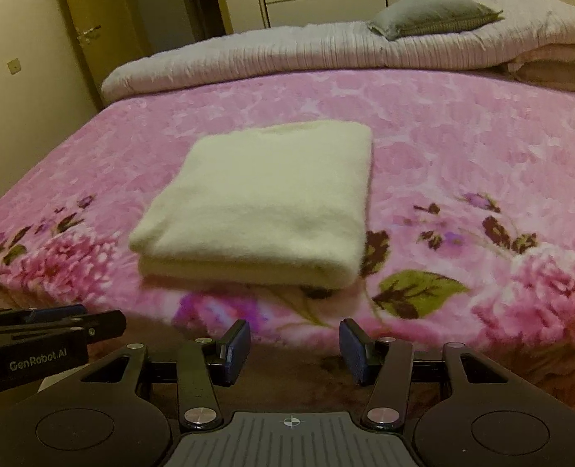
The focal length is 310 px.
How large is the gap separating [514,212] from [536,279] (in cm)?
10.4

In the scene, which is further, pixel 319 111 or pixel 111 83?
pixel 111 83

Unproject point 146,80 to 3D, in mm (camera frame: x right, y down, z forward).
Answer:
(-540, -601, 1024)

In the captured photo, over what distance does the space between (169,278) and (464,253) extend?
289 millimetres

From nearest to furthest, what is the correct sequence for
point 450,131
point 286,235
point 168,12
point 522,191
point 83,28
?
point 286,235, point 522,191, point 450,131, point 83,28, point 168,12

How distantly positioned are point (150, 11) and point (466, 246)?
3148 millimetres

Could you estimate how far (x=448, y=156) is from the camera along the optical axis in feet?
1.36

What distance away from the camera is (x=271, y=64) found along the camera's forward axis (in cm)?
87.8

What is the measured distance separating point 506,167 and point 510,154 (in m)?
0.06

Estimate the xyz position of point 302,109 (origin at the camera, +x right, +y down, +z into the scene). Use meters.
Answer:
(0.032, -0.262, 0.629)

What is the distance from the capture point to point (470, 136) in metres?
0.46

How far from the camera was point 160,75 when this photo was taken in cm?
98.2

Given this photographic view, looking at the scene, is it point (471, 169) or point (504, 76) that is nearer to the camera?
point (471, 169)

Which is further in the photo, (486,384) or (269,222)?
(269,222)

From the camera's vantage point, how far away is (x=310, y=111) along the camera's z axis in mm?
619

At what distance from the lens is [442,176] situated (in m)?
0.37

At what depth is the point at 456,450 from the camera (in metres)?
0.04

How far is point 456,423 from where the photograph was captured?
4.9 cm

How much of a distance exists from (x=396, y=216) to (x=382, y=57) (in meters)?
0.70

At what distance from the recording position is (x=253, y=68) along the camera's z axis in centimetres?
89.6

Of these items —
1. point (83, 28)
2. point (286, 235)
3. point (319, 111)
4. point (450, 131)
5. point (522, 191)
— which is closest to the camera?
point (286, 235)

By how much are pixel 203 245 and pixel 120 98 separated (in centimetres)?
123.8

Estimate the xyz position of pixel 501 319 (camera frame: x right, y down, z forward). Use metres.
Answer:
(0.182, 0.070, 0.215)
